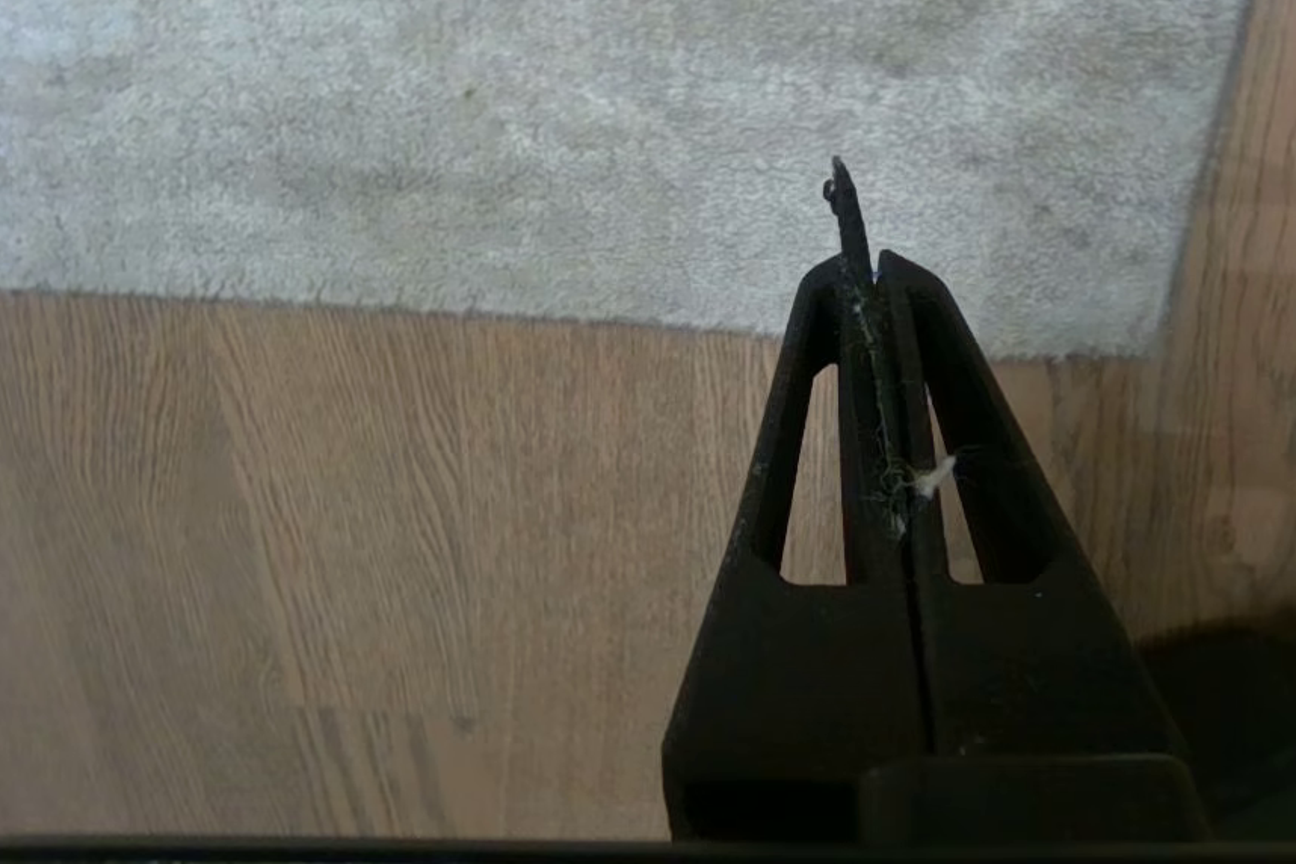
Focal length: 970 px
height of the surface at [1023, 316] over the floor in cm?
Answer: Its height is 1.9 centimeters.
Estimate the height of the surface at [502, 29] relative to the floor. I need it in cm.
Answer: Its height is 1.6 centimeters.
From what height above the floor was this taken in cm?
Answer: The camera is at 45.8 centimeters.
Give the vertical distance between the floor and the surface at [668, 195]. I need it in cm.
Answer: It's 1.5 centimeters up.
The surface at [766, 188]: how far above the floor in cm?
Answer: It's 1.6 centimeters up.
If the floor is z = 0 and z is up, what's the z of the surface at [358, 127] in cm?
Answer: It's 1.6 centimeters up.
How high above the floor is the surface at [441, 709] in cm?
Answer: Its height is 0.0 centimeters.
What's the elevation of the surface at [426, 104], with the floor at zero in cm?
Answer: It's 1.6 centimeters up.
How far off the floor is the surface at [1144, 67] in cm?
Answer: Its height is 1.6 centimeters.
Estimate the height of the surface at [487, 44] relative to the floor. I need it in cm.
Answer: Its height is 1.6 centimeters.
